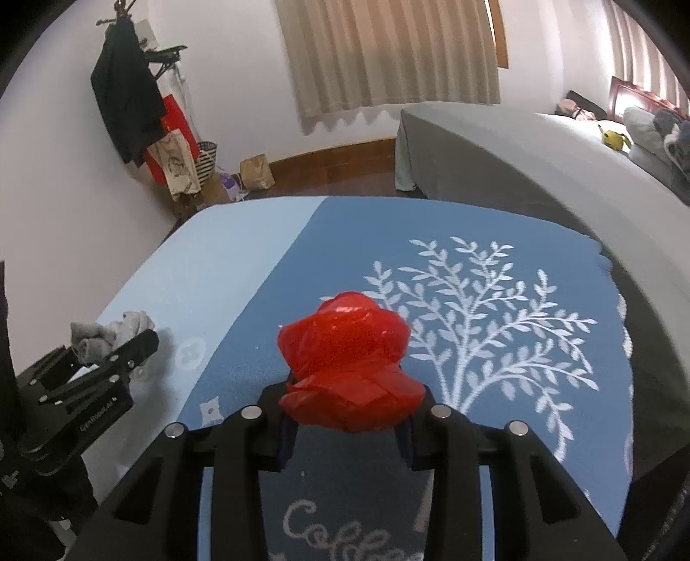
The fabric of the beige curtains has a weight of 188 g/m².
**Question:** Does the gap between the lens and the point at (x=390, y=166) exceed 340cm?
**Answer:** no

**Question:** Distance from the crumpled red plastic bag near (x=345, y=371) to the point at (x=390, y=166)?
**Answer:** Roughly 200.3cm.

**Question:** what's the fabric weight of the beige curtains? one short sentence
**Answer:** The curtain fabric weighs 188 g/m².

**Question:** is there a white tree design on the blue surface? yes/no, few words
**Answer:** Yes, there is.

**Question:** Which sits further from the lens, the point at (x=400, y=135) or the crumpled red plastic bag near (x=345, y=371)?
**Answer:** That's the point at (x=400, y=135).

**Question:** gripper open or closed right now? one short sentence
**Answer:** The gripper is partly open, with its jaws closed on the object between them.

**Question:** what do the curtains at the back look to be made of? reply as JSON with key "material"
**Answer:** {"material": "fabric"}

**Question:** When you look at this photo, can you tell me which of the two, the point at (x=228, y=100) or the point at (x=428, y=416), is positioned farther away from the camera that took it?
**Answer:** The point at (x=228, y=100) is further away.

